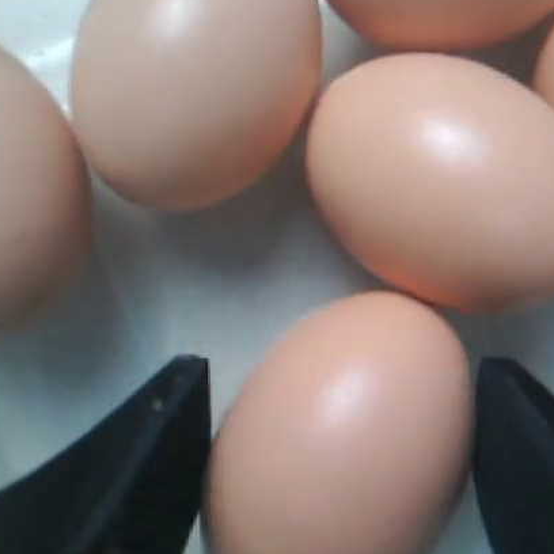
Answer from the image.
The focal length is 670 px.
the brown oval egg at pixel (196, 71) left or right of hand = Left.
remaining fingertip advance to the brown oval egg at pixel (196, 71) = 0.5 centimetres.
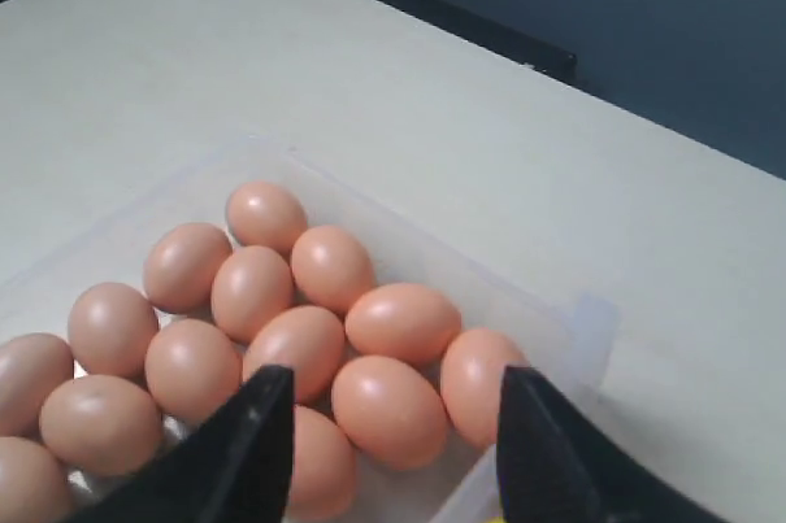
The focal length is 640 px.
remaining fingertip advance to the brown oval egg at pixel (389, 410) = 13.4 centimetres.
